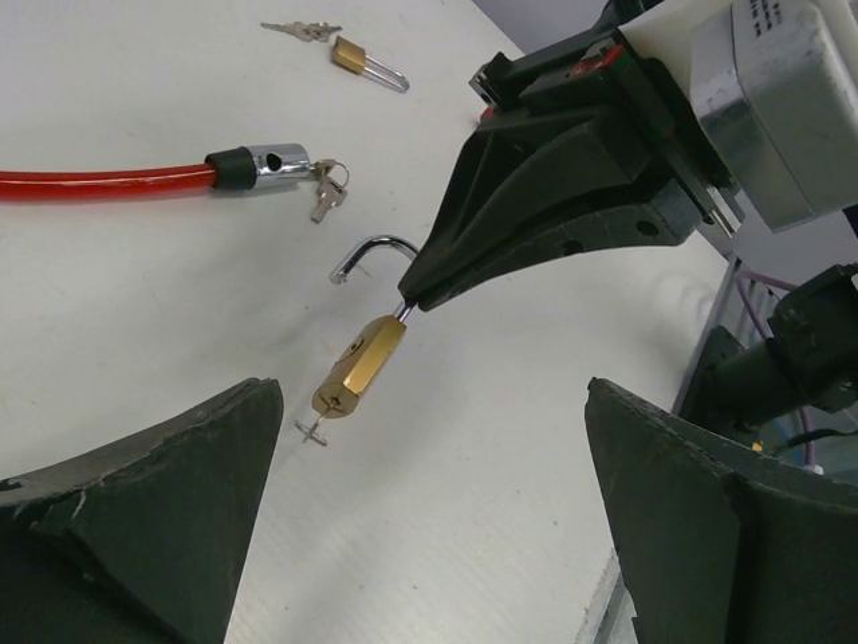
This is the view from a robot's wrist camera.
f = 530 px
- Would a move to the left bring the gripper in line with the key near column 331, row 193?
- Yes
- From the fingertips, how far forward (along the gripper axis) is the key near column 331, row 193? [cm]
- 21.0 cm
